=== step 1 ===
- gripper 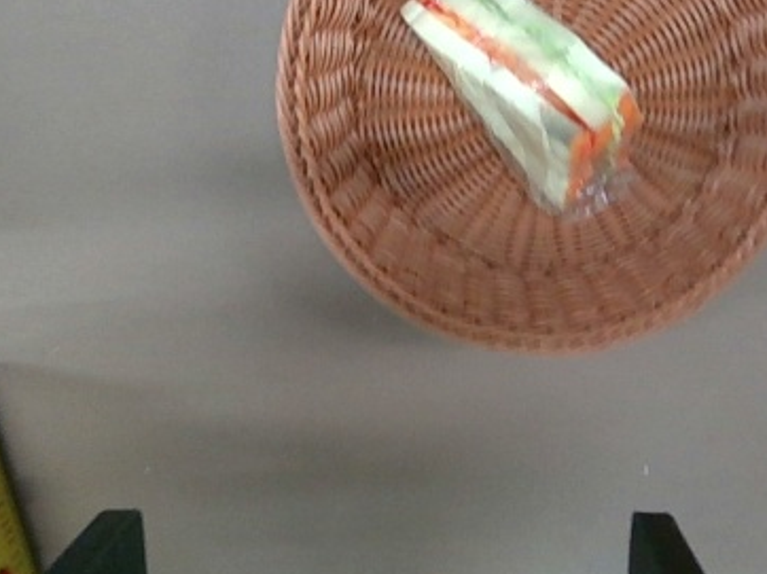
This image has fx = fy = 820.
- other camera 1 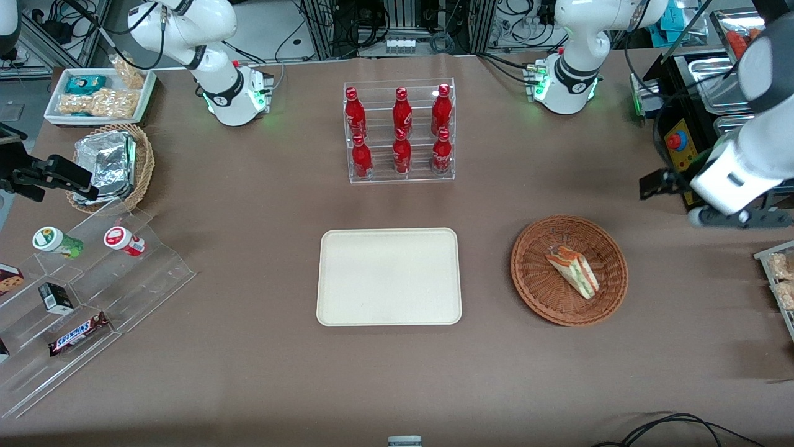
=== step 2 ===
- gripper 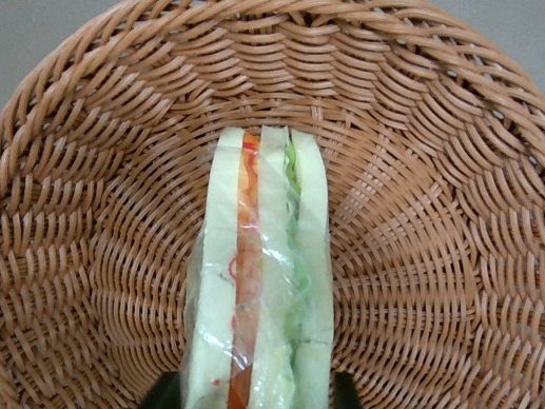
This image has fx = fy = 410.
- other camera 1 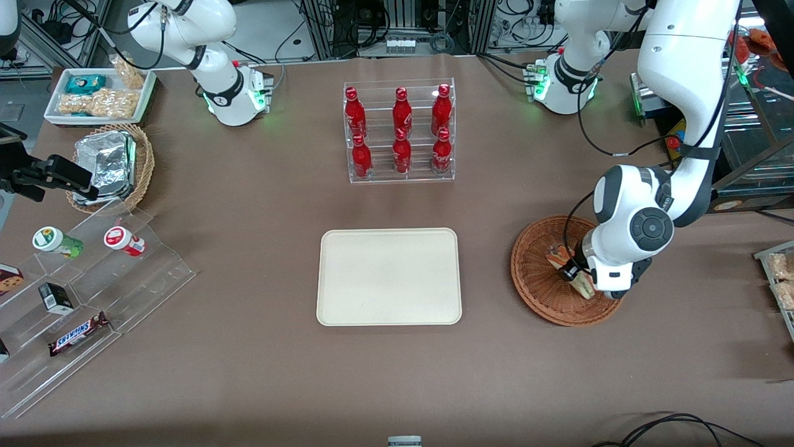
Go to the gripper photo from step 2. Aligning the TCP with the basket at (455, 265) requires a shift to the right.
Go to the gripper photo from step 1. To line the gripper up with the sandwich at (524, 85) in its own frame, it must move 4 inches up.
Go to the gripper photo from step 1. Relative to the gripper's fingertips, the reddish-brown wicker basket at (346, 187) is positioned 2 inches to the left, 2 inches up and 13 inches forward.
